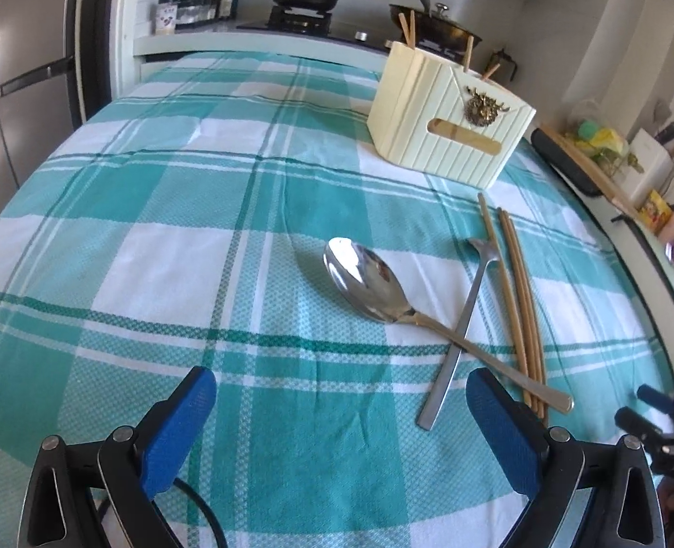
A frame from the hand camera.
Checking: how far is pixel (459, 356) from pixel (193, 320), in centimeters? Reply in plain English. From pixel (459, 356) to pixel (193, 320) it is 15.5 centimeters.
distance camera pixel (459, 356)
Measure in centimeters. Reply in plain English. The estimated depth of pixel (459, 356) from the camera is 16.7 centimeters.
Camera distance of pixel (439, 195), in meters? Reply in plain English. The range from the camera to pixel (439, 195) is 0.285 meters.
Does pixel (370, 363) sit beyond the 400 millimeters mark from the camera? no
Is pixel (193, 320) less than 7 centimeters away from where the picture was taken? no
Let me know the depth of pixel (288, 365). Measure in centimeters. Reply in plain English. Relative to the camera, pixel (288, 365) sits at a depth of 14.2 centimeters.
